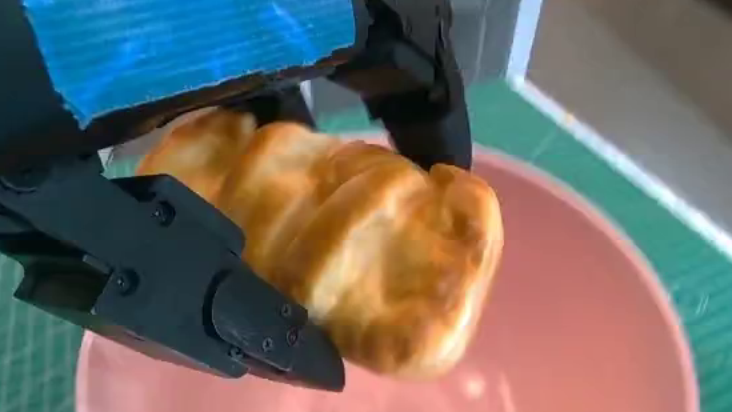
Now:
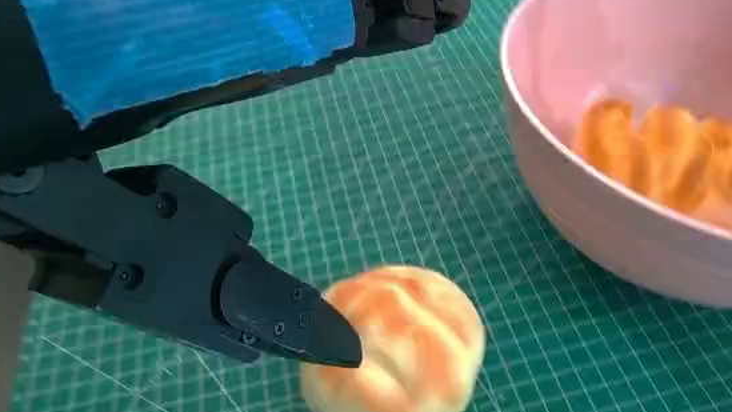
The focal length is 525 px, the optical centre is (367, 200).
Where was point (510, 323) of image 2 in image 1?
out of view
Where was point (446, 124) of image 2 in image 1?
hidden
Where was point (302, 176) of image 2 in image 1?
out of view
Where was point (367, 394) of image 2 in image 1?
out of view
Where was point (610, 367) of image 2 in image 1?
out of view
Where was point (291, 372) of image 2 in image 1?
out of view
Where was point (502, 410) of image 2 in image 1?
out of view
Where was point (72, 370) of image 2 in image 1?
out of view
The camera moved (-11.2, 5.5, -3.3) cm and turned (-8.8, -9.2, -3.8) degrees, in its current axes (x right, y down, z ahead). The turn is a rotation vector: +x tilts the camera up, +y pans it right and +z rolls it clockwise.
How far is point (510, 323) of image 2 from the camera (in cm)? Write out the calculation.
Match in image 1: out of view, so can't triangulate
Depth by eye ≈ 24.9 cm
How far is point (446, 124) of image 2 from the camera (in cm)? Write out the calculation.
Match in image 1: hidden, so can't triangulate
Depth by eye ≈ 34.4 cm
